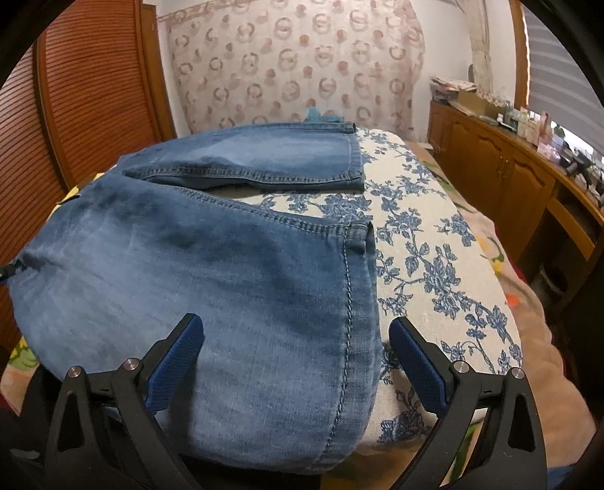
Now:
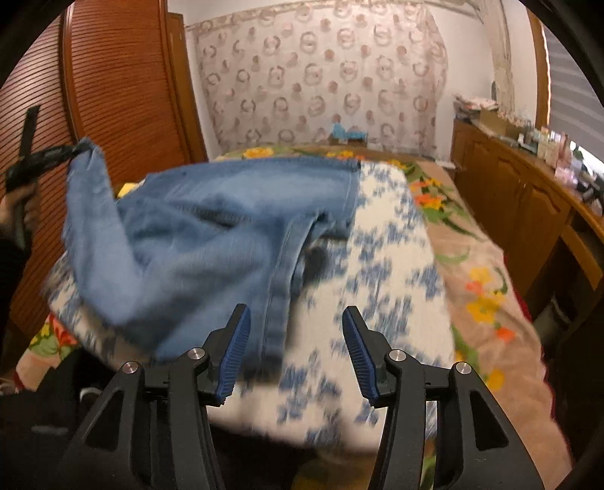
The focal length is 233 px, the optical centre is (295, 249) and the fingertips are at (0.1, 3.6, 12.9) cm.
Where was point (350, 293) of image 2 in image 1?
[385, 243]
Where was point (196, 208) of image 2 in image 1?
[180, 166]
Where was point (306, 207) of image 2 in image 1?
[307, 163]
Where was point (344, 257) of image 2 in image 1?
[366, 206]
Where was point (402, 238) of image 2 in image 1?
[419, 190]
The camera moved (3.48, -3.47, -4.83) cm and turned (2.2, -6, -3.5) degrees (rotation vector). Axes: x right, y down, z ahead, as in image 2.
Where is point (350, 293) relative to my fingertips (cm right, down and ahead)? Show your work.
In image 1: (385, 243)
Lens distortion: small
Without the rotation = (385, 243) rotated by (-2.2, 6, 3.5) degrees = (414, 258)
Parallax in x = 414 − 350 = 64 px
Pixels from centre = 414 − 295 = 119 px
Depth = (focal length × move right − pixels from centre × move ahead) ÷ parallax = (233 × 3.48 − 119 × (-4.83)) ÷ 64 = (810.84 − (-574.77)) ÷ 64 = 1385.61 ÷ 64 = 21.7 cm
Right of the camera ≈ 5.3 cm
Down from the camera ≈ 4.3 cm
From the fingertips = (right, down, depth) − fingertips = (5.3, 4.3, 21.7) − (0.1, 3.6, 12.9) = (5.2, 0.7, 8.8) cm
Between the fingers? no
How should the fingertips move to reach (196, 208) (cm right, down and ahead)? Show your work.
In image 1: (180, 166)
Lens distortion: too large to triangulate
Depth by eye ≈ 29.4 cm
Right of the camera ≈ -13.6 cm
Down from the camera ≈ -5.7 cm
From the fingertips = (right, down, depth) − fingertips = (-13.6, -5.7, 29.4) − (0.1, 3.6, 12.9) = (-13.7, -9.3, 16.5) cm
Between the fingers? no
